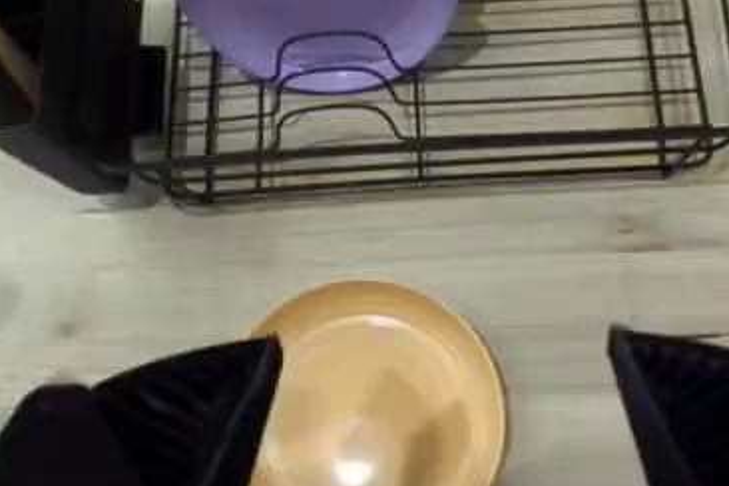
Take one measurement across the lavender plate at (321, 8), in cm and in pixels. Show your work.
Actual size ~ 16.9 cm
Edges: (186, 12), (453, 12)
Size in pixels = 453 - 186 = 267 px
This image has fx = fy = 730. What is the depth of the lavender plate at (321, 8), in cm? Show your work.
Depth = focal length * actual size / size in pixels = 730 * 16.9 / 267 = 46.2 cm
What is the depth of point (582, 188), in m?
0.496
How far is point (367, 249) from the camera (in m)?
0.491
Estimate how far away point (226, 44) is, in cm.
48.4
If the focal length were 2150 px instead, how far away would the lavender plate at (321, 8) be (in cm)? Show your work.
Depth = focal length * actual size / size in pixels = 2150 * 16.9 / 267 = 136.1 cm
